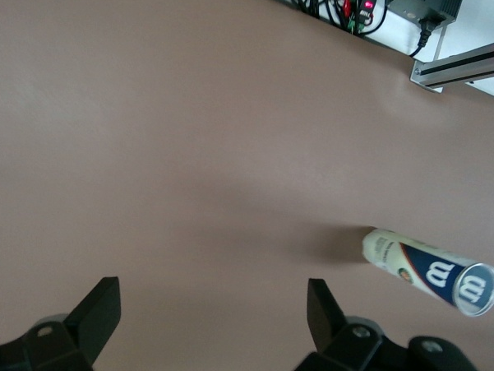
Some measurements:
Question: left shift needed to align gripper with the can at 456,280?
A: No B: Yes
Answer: A: No

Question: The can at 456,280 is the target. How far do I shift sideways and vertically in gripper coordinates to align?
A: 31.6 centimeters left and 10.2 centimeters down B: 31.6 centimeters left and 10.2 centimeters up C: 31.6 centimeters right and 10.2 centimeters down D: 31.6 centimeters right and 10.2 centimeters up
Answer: C: 31.6 centimeters right and 10.2 centimeters down

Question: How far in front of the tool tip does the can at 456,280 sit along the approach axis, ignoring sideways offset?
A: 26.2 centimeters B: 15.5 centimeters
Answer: A: 26.2 centimeters

